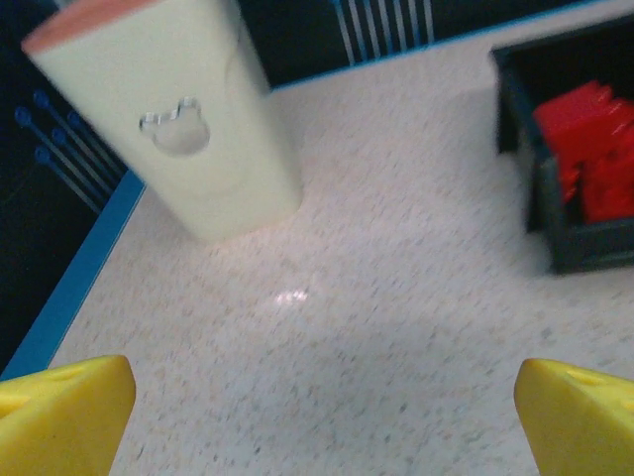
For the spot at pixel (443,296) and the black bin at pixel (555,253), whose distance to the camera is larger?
The spot at pixel (443,296), I'd say.
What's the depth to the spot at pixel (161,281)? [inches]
Estimated at 14.2 inches.
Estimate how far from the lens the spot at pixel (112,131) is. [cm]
It's roughly 27.5 centimetres from the lens.
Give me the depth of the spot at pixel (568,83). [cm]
30.2 centimetres or so.
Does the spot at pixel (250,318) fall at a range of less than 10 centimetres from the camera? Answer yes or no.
No.
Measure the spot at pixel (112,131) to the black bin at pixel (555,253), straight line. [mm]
roughly 300 millimetres
